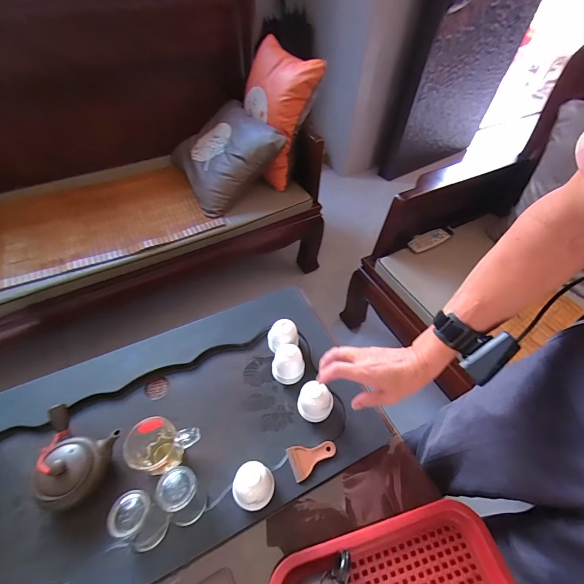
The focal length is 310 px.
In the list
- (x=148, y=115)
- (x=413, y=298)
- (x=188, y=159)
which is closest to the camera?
(x=413, y=298)

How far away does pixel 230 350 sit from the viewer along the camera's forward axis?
0.612 m

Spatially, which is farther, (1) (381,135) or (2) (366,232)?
(1) (381,135)

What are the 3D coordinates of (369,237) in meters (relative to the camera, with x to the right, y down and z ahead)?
(0.412, -0.288, 1.668)

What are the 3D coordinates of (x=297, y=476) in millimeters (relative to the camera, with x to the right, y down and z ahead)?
(8, 285, 484)

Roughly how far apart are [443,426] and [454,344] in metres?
0.326

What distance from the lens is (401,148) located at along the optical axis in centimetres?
174.8

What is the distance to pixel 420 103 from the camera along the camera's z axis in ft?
5.280

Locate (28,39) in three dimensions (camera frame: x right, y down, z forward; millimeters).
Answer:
(-769, -735, 915)

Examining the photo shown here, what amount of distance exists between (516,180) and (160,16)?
1184mm

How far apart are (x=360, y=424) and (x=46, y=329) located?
978mm

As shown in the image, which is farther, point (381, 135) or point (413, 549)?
point (381, 135)

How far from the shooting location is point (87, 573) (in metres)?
0.411

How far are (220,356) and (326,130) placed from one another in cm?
180.3

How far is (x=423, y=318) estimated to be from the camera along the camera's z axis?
0.927 meters

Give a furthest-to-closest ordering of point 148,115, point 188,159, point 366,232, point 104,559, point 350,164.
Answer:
point 350,164 > point 366,232 > point 148,115 > point 188,159 > point 104,559

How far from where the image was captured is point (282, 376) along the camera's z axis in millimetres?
565

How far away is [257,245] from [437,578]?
986 mm

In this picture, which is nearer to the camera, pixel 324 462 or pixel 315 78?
pixel 324 462

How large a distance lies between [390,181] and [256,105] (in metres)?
0.994

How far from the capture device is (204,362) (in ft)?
1.966

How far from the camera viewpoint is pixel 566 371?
1.270ft

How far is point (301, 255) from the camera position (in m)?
1.326
